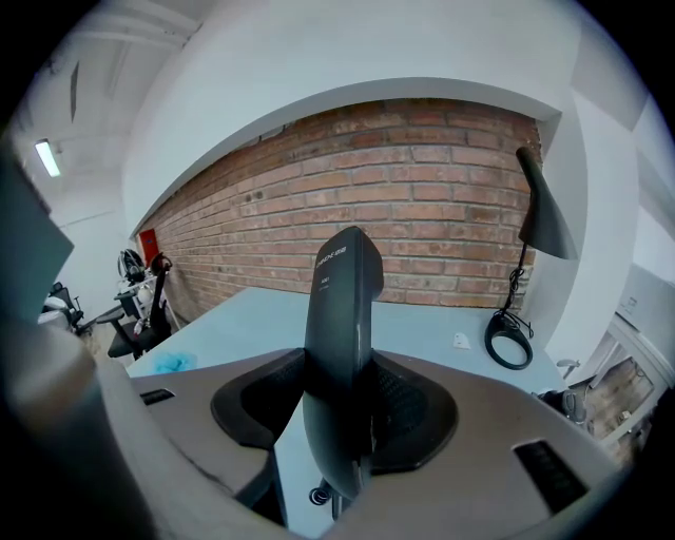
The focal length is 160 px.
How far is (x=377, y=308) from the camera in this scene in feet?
1.817

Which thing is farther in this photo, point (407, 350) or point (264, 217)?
point (264, 217)

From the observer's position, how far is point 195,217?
0.841 m

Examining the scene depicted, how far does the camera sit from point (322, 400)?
0.078 metres

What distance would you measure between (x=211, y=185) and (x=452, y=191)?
3.679ft

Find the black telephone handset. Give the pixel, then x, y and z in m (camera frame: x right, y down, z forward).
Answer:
(340, 349), at (0.002, 0.044, 0.081)

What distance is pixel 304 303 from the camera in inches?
24.64

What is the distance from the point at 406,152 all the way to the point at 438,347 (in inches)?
22.19

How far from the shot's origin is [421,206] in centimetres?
43.9

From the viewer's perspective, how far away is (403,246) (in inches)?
19.69

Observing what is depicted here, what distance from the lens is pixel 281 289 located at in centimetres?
75.1

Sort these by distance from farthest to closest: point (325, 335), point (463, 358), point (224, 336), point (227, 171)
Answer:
point (227, 171), point (224, 336), point (463, 358), point (325, 335)

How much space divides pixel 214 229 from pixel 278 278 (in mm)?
534

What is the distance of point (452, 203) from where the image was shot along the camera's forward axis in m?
0.402

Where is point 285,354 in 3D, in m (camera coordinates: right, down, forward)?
(-0.031, 0.052, 0.086)

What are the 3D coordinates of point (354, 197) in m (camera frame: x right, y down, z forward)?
(0.061, -0.235, 0.500)

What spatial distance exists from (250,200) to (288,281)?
1.345ft

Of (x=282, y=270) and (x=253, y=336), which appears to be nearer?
(x=253, y=336)
